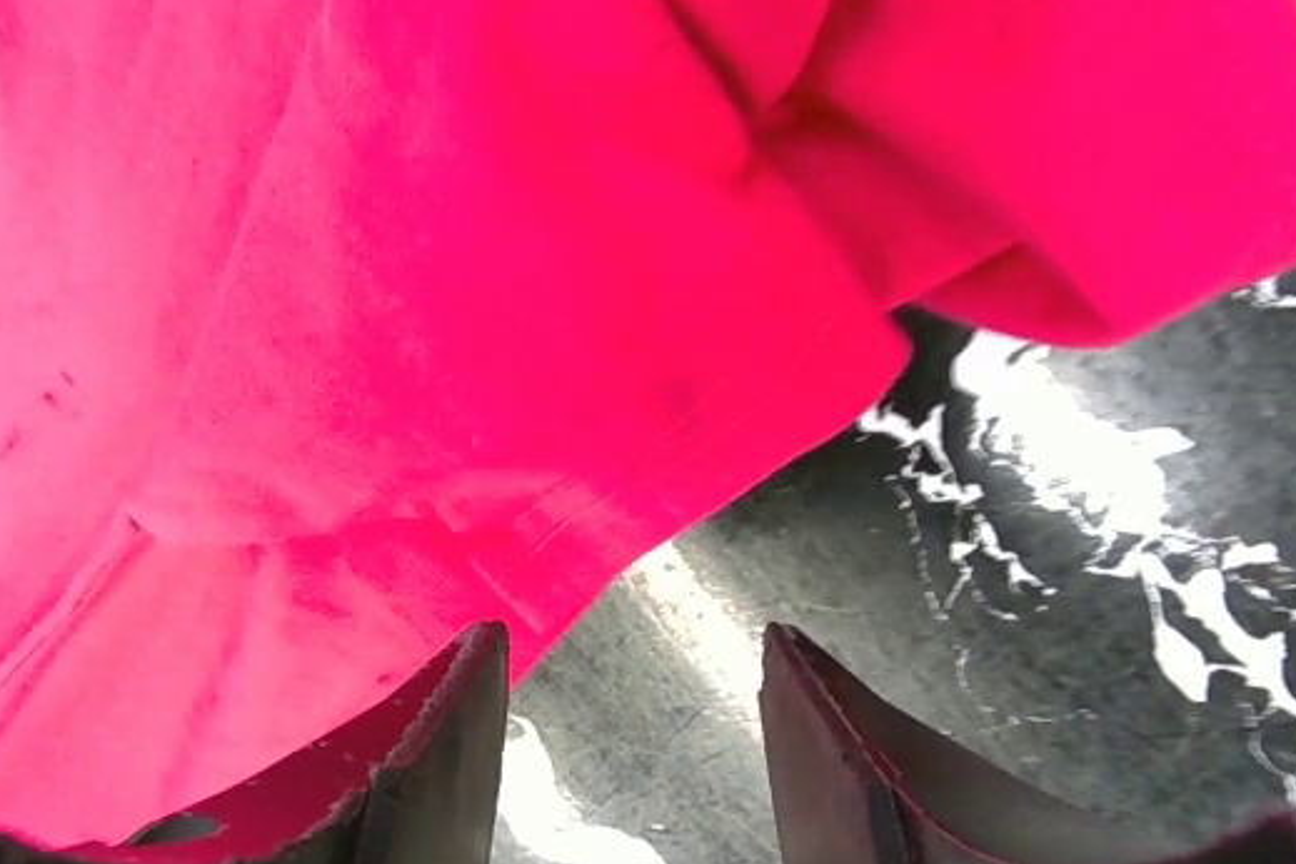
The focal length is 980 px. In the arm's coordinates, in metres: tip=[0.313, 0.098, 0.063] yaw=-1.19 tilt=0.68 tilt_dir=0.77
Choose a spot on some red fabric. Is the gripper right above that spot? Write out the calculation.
Red fabric: at (323, 285)
Going straight down, the gripper lands at: (713, 552)
Error right in the picture ~ -0.054 m
Error up in the picture ~ 0.054 m
Picture right, in the arm's axes = (cos(yaw), sin(yaw)) = (cos(-1.19), sin(-1.19)) = (0.372, -0.928)
Picture up, in the arm's axes = (-sin(yaw), cos(yaw)) = (0.928, 0.372)
Move = error right * picture right + error up * picture up = -0.054 * (0.372, -0.928) + 0.054 * (0.928, 0.372) = (0.030, 0.070) m
Target = tip + move = (0.313, 0.098) + (0.030, 0.070) = (0.343, 0.168) m
Length of the move = sqrt(0.030**2 + 0.070**2) = 0.076 m
Lined up (within 0.02 m)? 0.076 >= 0.02, so no
